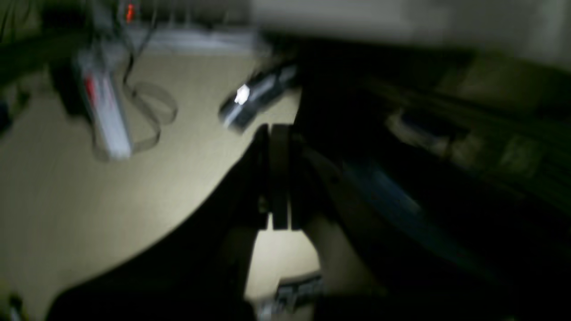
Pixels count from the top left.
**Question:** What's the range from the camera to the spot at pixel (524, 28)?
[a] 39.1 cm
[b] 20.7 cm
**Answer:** [b] 20.7 cm

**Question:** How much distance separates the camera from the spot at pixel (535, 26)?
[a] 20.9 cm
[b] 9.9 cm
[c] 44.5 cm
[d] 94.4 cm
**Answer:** [a] 20.9 cm

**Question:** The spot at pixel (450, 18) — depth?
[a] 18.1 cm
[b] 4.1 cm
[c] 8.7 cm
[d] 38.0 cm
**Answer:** [a] 18.1 cm

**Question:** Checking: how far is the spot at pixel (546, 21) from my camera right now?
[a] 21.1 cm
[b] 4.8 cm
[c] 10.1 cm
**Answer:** [a] 21.1 cm

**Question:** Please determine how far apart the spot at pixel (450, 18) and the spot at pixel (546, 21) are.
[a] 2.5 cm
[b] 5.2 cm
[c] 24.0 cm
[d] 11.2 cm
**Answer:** [d] 11.2 cm

